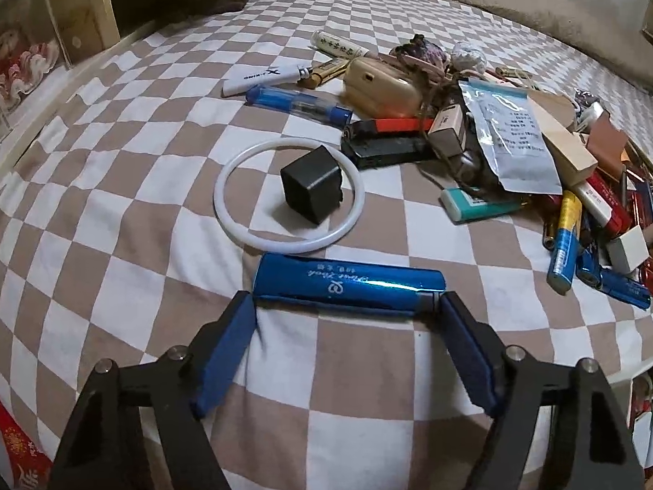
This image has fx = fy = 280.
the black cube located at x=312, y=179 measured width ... 3 cm.
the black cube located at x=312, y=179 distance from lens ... 13 cm.
